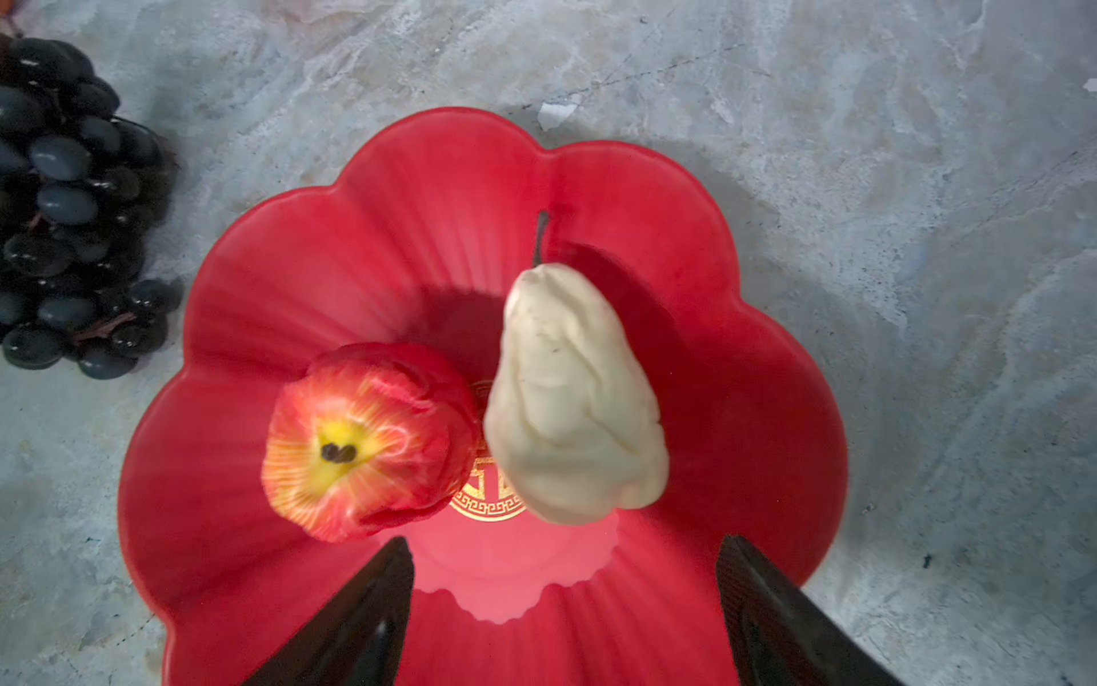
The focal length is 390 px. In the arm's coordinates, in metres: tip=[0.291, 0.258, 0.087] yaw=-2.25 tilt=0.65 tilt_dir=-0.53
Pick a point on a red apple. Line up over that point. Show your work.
Red apple: pixel (361, 442)
Spot straight below the gripper: (571, 524)
Gap right in the image ≈ -0.065 m
Gap up in the image ≈ 0.025 m
Image right, in the arm's axes = (cos(yaw), sin(yaw)) = (cos(-2.25), sin(-2.25)) = (-0.628, -0.778)
Image up, in the arm's axes = (-sin(yaw), cos(yaw)) = (0.778, -0.628)
Move = gap right * image right + gap up * image up = -0.065 * (-0.628, -0.778) + 0.025 * (0.778, -0.628) = (0.060, 0.035) m
Target = tip + move = (0.291, 0.258) + (0.060, 0.035) = (0.351, 0.293) m
Distance to move = sqrt(0.060^2 + 0.035^2) = 0.069 m
Lined up already (within 0.02 m)? 0.069 >= 0.02, so no
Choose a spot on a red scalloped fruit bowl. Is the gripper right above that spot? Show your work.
Red scalloped fruit bowl: pixel (248, 286)
Spot straight below the gripper: (571, 524)
Gap right in the image ≈ -0.136 m
Gap up in the image ≈ 0.081 m
Image right, in the arm's axes = (cos(yaw), sin(yaw)) = (cos(-2.25), sin(-2.25)) = (-0.628, -0.778)
Image up, in the arm's axes = (-sin(yaw), cos(yaw)) = (0.778, -0.628)
Move = gap right * image right + gap up * image up = -0.136 * (-0.628, -0.778) + 0.081 * (0.778, -0.628) = (0.148, 0.055) m
Target = tip + move = (0.291, 0.258) + (0.148, 0.055) = (0.439, 0.313) m
Distance to move = sqrt(0.148^2 + 0.055^2) = 0.158 m
Lined up (within 0.02 m)? 0.158 >= 0.02, so no
